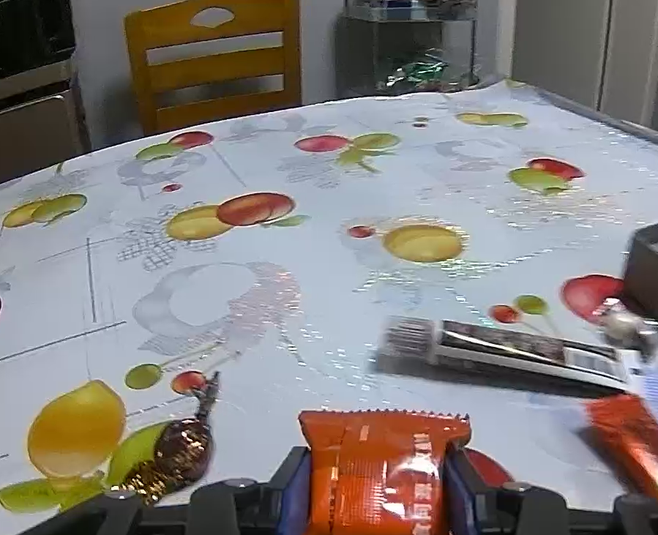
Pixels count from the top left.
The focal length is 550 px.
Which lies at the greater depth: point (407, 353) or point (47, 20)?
Point (47, 20) is farther.

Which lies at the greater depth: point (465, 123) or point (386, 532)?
Point (465, 123) is farther.

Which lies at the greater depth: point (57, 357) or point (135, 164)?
Point (135, 164) is farther.

